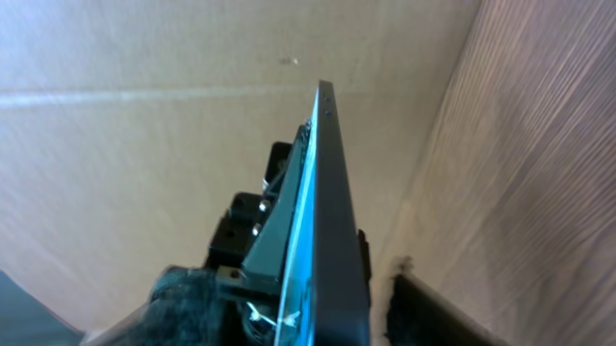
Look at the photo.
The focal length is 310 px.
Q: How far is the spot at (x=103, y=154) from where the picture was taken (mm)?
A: About 435 mm.
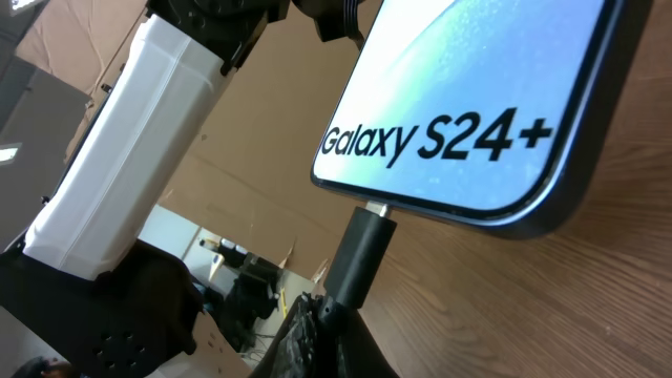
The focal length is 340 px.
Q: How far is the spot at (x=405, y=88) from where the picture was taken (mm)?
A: About 80 mm.
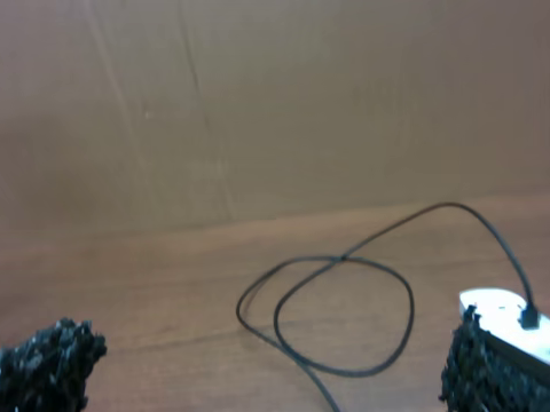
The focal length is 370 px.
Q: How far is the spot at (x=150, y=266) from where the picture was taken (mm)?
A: About 630 mm.
